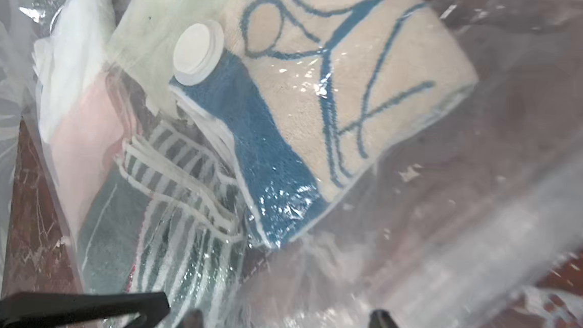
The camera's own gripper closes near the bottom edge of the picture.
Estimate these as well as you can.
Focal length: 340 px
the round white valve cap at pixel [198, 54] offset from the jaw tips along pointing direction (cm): 21.1
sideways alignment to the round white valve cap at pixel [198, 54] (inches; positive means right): -2.9
